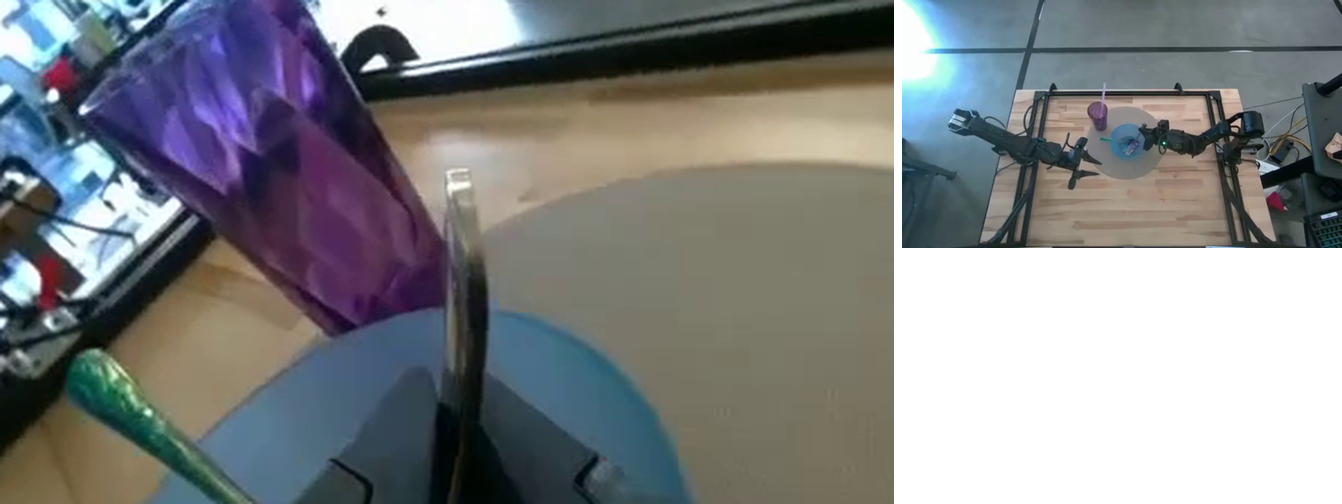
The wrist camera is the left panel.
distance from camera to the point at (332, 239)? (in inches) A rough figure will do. 11 inches
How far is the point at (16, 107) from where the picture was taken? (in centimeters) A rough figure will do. 351 centimeters
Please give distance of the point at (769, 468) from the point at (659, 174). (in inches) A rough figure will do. 6 inches
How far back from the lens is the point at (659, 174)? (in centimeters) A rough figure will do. 32 centimeters
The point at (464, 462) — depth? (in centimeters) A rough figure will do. 9 centimeters
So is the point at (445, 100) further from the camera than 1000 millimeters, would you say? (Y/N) N
